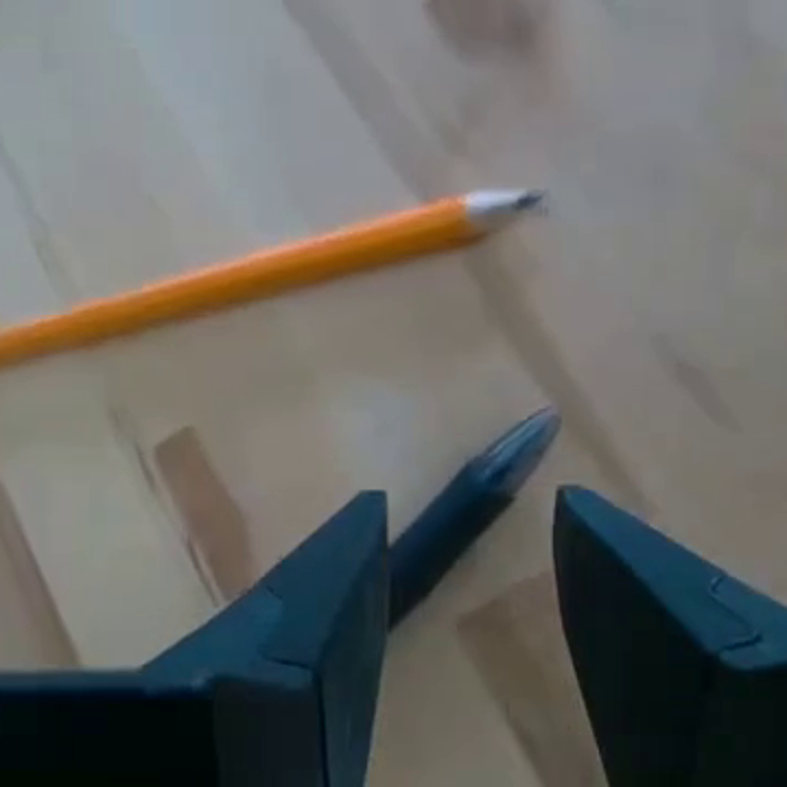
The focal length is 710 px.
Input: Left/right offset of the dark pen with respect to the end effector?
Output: 0.004 m right
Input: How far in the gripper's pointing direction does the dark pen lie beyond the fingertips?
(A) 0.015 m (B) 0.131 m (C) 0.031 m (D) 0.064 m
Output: (A) 0.015 m
